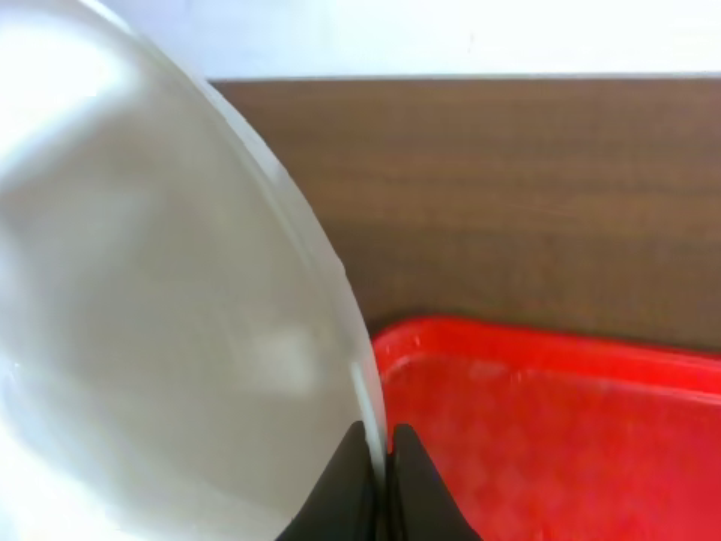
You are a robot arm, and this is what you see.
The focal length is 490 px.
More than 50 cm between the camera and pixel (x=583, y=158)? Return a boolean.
False
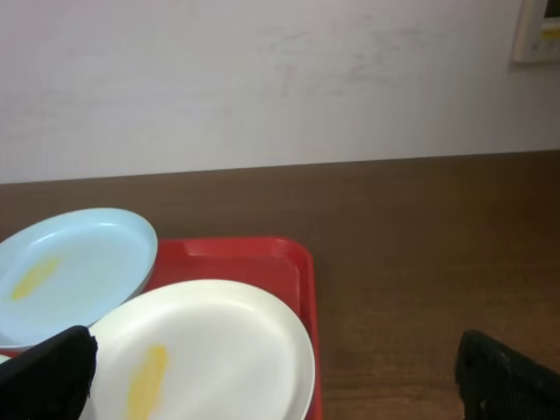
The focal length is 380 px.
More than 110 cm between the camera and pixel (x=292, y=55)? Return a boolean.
False
